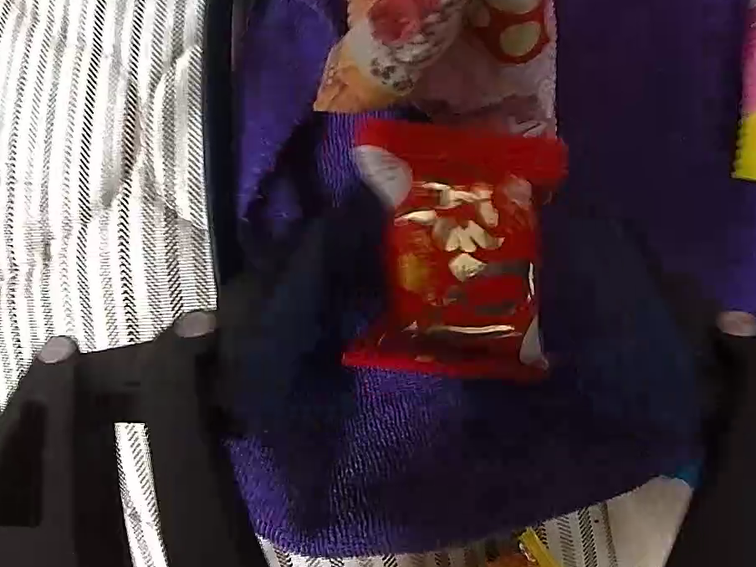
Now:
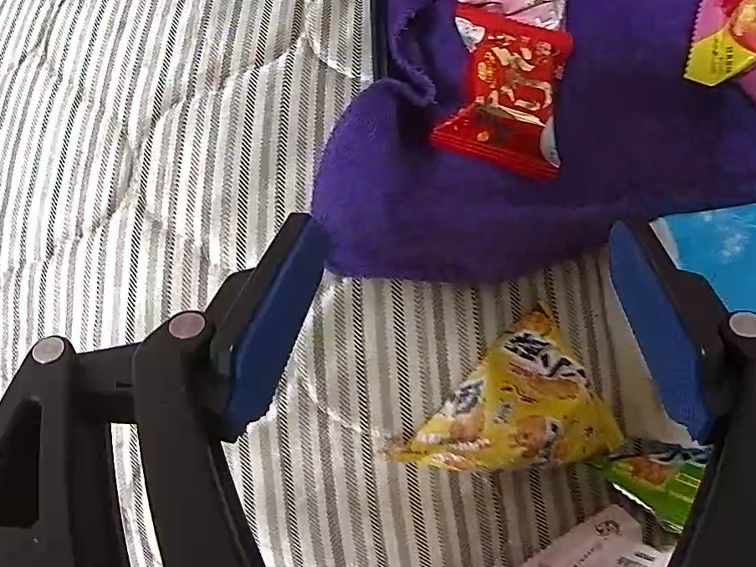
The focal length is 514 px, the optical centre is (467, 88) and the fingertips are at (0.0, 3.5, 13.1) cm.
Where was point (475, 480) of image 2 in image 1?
out of view
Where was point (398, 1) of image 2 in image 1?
[262, 114]
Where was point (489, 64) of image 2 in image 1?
[423, 256]
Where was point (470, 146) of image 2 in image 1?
[407, 365]
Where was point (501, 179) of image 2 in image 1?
[460, 402]
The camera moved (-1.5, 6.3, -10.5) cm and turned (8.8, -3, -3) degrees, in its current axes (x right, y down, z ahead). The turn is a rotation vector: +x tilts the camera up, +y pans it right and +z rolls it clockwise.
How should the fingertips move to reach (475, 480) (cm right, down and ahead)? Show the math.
Same point in image 1: out of view, so can't triangulate
Depth ~ 15.5 cm
Right of the camera ~ 0.3 cm
Down from the camera ~ 15.1 cm
Offset = (right, down, depth) - fingertips = (0.3, 15.1, 15.5) - (0.0, 3.5, 13.1) = (0.3, 11.6, 2.4) cm
Is that point where the fingertips would close? no
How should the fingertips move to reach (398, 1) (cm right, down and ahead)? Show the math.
Same point in image 1: (262, 114)
Lens distortion: small
With the camera's turn undone = (262, 114) rotated by (-8.8, 3, 3) degrees = (286, 183)
Shift in y = 183 - 1 = 182 px
Pixels from centre = 183 - 88 = 95 px
Depth = (focal length * move down - pixels from centre * move ahead) / shift = (514 * 6.3 - 95 * (-10.5)) / 182 = (3238.2 - (-997.5)) / 182 = 4235.7 / 182 = 23.3 cm
Right of the camera = (x - centre x) * depth / focal length = (398 - 467) * 23.3 / 514 = -3.1 cm
Down from the camera = (y - centre y) * depth / focal length = (1 - 88) * 23.3 / 514 = -3.9 cm
Offset = (right, down, depth) - fingertips = (-3.1, -3.9, 23.3) - (0.0, 3.5, 13.1) = (-3.1, -7.4, 10.2) cm
Is that point where the fingertips would close? no
